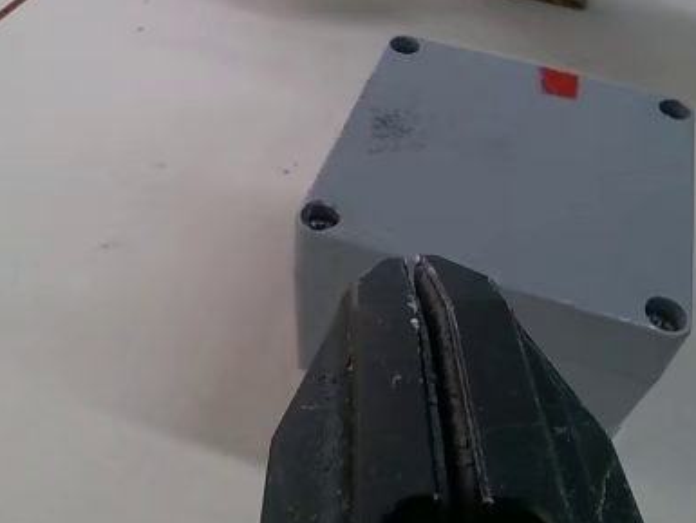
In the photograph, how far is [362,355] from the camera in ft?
0.233

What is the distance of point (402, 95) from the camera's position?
166mm

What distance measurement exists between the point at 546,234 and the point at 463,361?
72mm

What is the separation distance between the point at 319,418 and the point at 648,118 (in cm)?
12.2

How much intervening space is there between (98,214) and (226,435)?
0.264ft

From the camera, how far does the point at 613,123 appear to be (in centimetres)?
15.5

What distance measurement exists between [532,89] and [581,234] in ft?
0.147

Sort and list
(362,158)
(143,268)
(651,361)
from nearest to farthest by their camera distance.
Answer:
(651,361) < (362,158) < (143,268)

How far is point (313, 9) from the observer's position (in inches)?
10.90

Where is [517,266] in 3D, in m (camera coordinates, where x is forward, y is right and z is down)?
(0.130, 0.031, 0.001)

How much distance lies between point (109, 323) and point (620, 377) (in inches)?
4.89

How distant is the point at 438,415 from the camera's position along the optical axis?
0.067 meters

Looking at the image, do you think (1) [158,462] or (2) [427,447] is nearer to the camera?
(2) [427,447]

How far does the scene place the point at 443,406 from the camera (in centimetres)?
6.8

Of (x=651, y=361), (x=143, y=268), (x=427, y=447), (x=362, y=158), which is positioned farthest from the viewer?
(x=143, y=268)

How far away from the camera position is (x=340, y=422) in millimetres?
67

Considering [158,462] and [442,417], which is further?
[158,462]

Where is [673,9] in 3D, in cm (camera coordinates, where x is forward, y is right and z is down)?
(30.0, 14.0, -10.8)

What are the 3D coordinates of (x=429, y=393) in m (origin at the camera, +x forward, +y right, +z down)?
(0.069, 0.008, 0.012)

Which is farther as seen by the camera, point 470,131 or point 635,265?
point 470,131

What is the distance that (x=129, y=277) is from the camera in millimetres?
195

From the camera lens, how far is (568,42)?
0.277 meters
